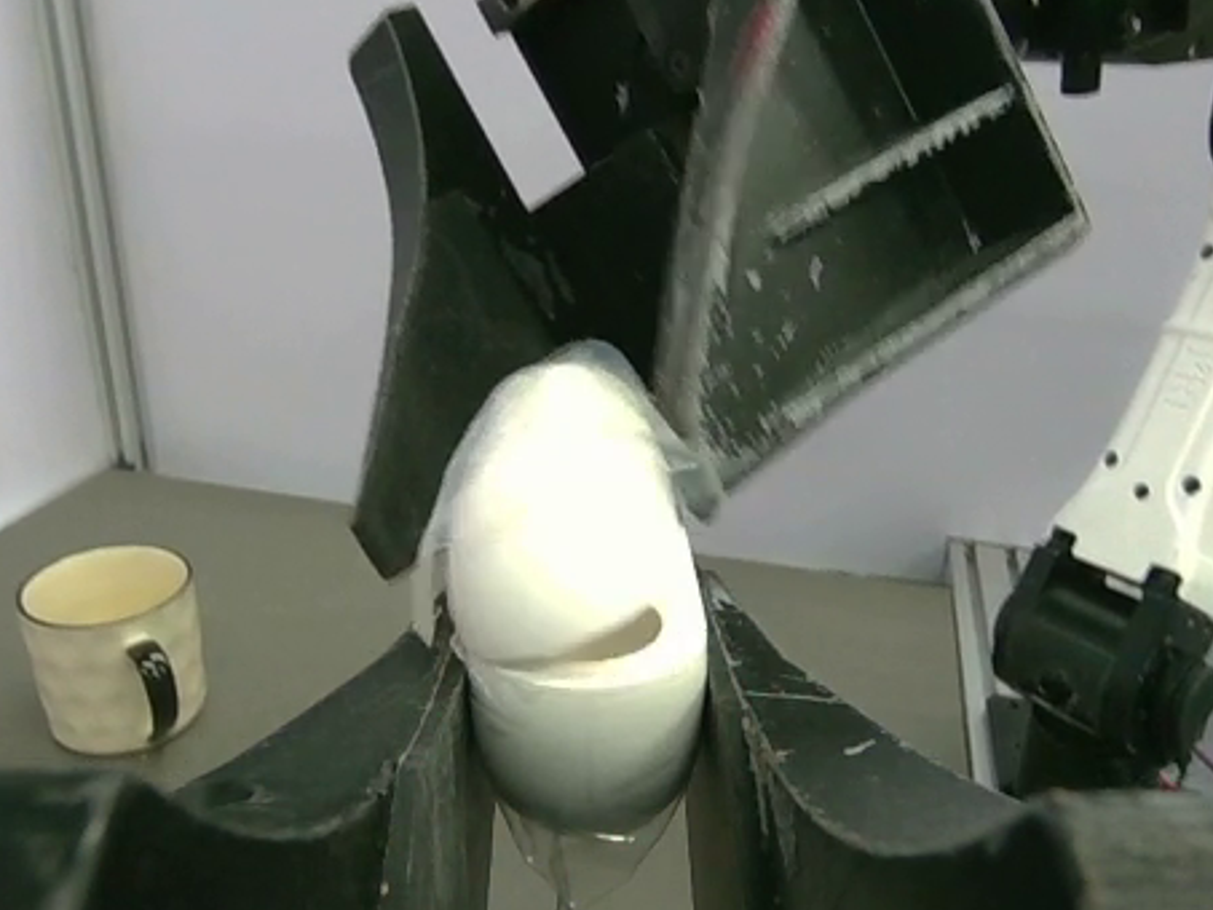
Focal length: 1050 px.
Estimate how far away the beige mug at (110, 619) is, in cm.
59.5
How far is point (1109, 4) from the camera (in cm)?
25.9
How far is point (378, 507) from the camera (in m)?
0.191
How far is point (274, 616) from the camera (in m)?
0.702
